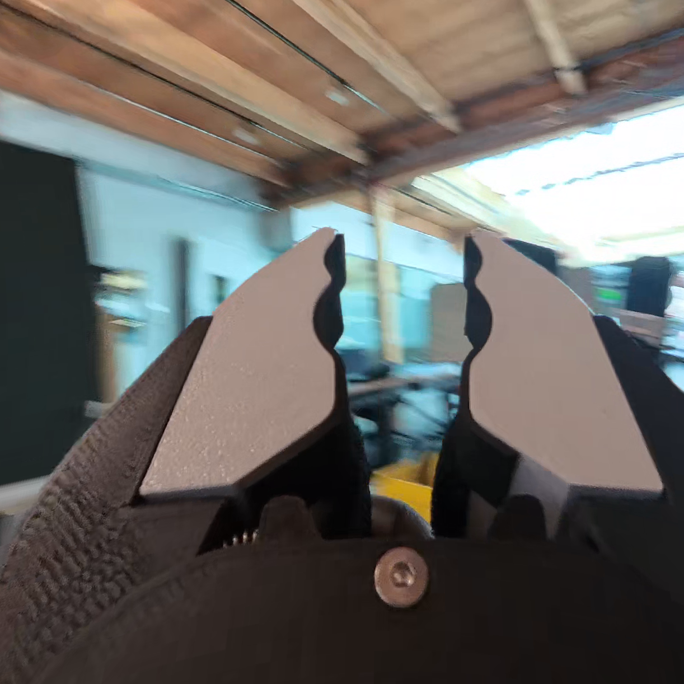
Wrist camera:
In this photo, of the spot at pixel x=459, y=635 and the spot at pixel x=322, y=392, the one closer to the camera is the spot at pixel x=459, y=635.
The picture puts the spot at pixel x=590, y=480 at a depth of 62 millimetres.
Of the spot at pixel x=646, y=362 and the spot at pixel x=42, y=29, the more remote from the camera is the spot at pixel x=42, y=29.
